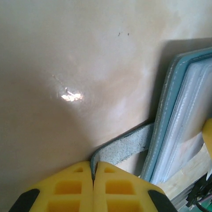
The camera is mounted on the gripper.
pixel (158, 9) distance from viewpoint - 7.2 cm
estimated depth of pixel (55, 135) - 6.8 cm
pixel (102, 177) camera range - 7.4 cm
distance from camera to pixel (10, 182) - 6.5 cm
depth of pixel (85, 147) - 8.3 cm
